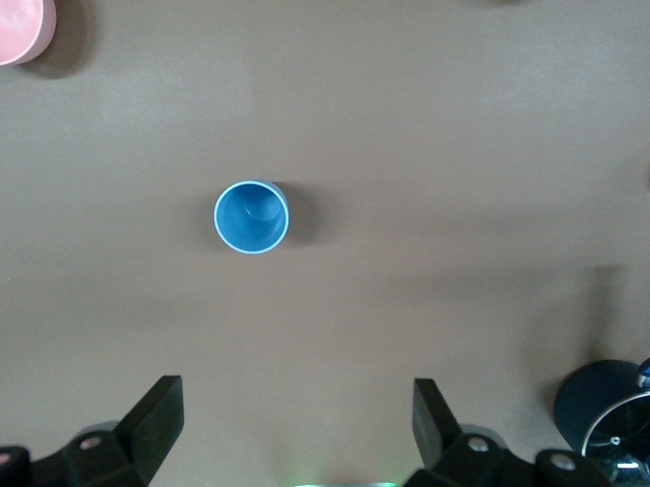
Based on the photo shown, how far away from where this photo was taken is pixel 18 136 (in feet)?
1.633

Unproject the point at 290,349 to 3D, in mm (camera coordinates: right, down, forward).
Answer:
(-54, 153, 576)

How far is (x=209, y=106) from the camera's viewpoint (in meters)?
0.487

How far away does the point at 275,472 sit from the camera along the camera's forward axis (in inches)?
25.06

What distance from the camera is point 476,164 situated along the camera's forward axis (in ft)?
1.656

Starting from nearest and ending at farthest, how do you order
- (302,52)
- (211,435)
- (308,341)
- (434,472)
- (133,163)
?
1. (434,472)
2. (302,52)
3. (133,163)
4. (308,341)
5. (211,435)

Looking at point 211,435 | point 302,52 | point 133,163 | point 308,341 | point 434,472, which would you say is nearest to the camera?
point 434,472

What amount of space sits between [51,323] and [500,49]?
2.329 ft

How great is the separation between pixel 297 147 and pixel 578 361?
51.5 centimetres

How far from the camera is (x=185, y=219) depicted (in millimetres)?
526

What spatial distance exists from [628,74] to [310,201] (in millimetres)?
420

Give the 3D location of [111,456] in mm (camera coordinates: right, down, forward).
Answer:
(-57, 56, 103)

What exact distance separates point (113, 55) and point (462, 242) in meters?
0.502

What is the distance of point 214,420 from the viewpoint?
0.610 m

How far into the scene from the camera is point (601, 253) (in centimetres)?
53.5

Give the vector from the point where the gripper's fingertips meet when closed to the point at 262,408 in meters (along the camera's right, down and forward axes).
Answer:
(-0.089, 0.192, 0.440)

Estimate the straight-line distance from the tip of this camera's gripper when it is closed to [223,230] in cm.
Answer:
30.0

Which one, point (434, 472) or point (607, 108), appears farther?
point (607, 108)

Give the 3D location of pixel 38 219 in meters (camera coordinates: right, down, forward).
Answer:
(-0.392, -0.034, 0.526)

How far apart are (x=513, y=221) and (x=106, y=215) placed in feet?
1.793

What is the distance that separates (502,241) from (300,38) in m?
0.369

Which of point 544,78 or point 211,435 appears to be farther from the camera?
point 211,435

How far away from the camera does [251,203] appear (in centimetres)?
51.9

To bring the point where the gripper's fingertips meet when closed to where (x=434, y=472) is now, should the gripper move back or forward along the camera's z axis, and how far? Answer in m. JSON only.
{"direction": "back", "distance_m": 0.073}

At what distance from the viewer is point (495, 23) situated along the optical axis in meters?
0.461

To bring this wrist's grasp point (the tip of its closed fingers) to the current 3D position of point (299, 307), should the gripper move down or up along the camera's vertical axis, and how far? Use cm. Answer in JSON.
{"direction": "down", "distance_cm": 3.0}
